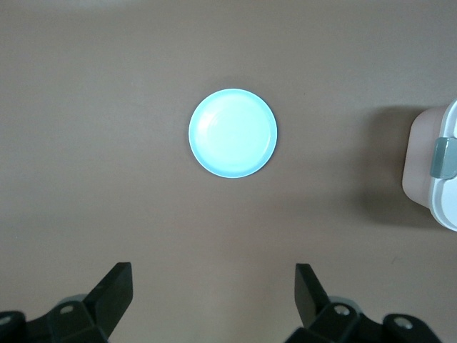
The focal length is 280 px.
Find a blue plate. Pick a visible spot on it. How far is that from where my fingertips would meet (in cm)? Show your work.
Where the fingertips would meet: at (213, 279), depth ≈ 16.4 cm
Blue plate: at (232, 126), depth ≈ 58.8 cm
Ahead = object depth − fingertip depth = 58.8 − 16.4 = 42.4 cm
Right of the fingertips ≈ 1.4 cm
Down from the fingertips ≈ -16.3 cm
Distance = √(ahead² + right² + down²) = √(42.4² + 1.4² + (-16.3)²) = 45.4 cm
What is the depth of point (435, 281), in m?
0.620
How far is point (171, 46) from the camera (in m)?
0.579
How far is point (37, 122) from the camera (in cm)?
61.7
